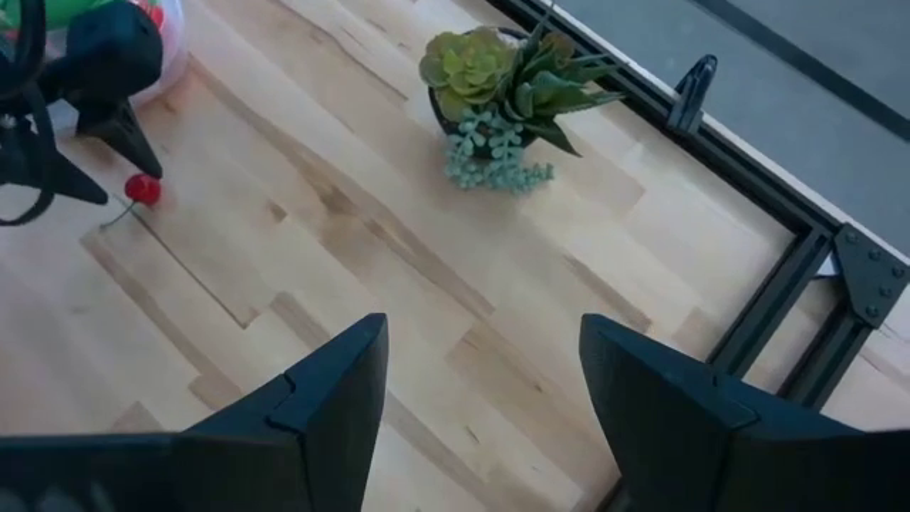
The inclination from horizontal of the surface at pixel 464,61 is 8 degrees.
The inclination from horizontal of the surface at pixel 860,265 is 1 degree.
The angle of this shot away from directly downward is 15 degrees.
